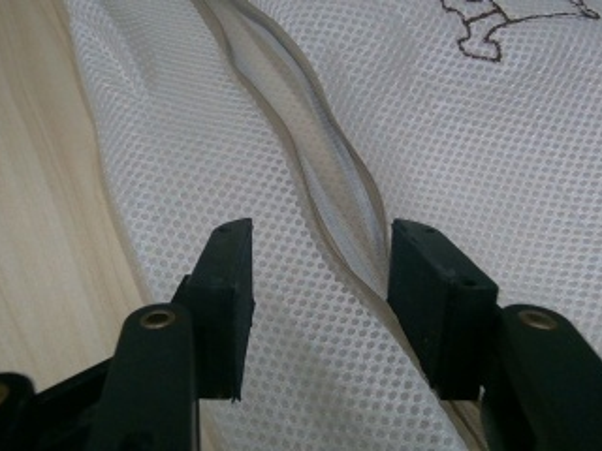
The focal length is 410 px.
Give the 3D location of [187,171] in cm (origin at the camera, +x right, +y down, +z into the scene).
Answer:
(-4.8, -2.3, 17.0)

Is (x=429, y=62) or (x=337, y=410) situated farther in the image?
(x=429, y=62)

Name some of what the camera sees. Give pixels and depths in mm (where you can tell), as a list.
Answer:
- zipper (332, 177): 173 mm
- mesh (546, 170)

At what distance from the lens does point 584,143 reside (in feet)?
0.595

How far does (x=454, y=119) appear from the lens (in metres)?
0.183

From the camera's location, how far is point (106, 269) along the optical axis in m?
0.158

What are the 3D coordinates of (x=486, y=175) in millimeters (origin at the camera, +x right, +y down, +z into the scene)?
(80, -22, 179)

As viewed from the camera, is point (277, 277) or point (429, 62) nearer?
point (277, 277)

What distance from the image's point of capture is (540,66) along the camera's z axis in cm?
18.8

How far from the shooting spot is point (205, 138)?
0.582 ft

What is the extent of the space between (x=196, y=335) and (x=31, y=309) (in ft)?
0.369

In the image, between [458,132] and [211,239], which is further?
[458,132]

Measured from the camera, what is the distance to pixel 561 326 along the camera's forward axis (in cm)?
6.9

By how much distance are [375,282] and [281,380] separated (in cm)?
5.0

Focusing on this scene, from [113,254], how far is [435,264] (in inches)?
5.08

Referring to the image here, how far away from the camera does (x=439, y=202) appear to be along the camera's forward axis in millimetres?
174

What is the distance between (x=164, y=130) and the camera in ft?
0.581
